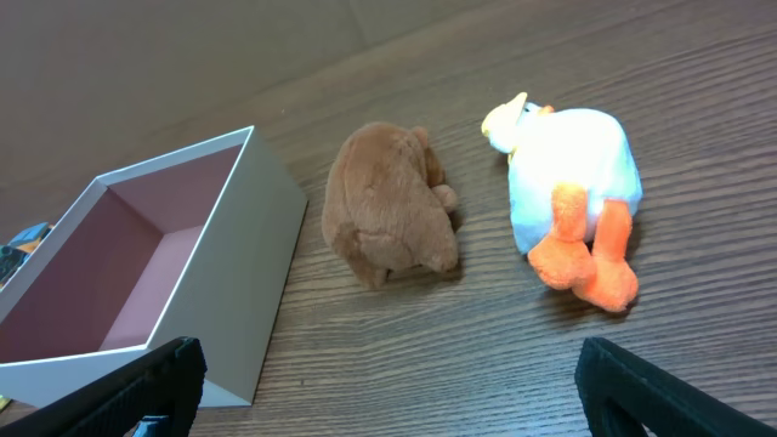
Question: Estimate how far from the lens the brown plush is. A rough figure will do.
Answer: ~23 centimetres

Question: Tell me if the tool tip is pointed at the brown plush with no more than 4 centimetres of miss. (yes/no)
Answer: yes

